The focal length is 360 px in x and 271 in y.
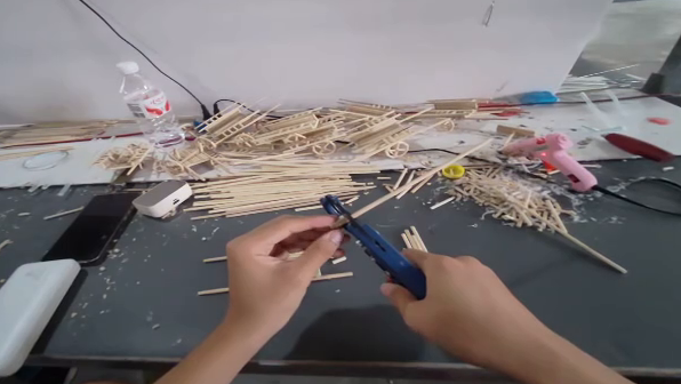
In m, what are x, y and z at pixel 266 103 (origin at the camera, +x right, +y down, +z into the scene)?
(-0.173, -0.270, 0.785)

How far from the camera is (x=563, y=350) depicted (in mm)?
255

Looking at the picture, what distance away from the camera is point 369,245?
0.308 metres

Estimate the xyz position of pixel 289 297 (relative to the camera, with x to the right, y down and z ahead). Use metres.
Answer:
(-0.041, 0.103, 0.289)

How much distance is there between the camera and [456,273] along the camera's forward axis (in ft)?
0.935

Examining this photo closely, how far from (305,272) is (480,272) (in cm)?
12.9

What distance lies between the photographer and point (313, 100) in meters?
0.796

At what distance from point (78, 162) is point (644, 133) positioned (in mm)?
1043

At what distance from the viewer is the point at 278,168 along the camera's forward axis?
23.84 inches

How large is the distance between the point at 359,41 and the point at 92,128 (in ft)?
2.315

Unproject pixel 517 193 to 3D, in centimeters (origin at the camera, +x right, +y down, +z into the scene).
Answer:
(23.7, -0.2, 53.1)

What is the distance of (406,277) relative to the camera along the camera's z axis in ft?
0.991

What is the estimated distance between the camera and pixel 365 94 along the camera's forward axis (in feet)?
2.589

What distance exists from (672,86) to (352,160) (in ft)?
2.360

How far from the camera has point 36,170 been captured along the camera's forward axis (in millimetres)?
673

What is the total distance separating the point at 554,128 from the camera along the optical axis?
701 millimetres

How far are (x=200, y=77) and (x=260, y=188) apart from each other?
381mm

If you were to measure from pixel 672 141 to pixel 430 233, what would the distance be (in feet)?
1.559
